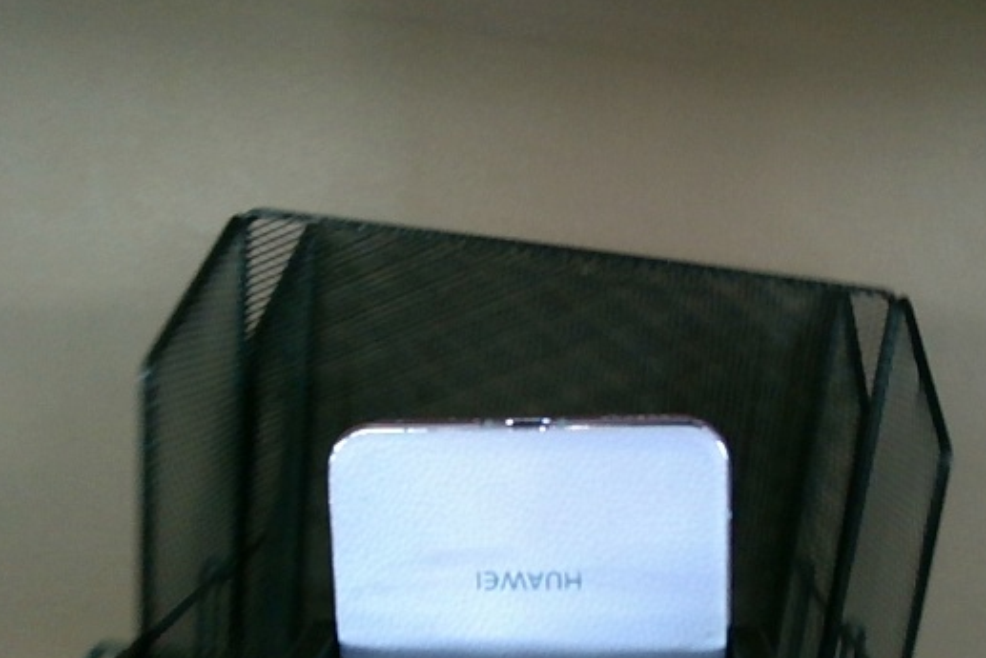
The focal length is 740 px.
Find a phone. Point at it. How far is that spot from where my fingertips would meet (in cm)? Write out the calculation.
Where the fingertips would meet: at (543, 653), depth ≈ 16.4 cm
Phone: at (533, 592), depth ≈ 13.7 cm
Forward = object depth - fingertip depth = 13.7 - 16.4 = -2.7 cm
Right of the fingertips ≈ 0.0 cm
Down from the fingertips ≈ -2.1 cm
Straight-line distance = sqrt(forward^2 + right^2 + down^2) = sqrt((-2.7)^2 + 0.0^2 + (-2.1)^2) = 3.4 cm
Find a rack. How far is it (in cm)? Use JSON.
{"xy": [552, 346], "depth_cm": 33.9}
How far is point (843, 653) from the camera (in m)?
0.29
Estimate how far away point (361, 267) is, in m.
0.33
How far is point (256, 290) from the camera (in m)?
0.27
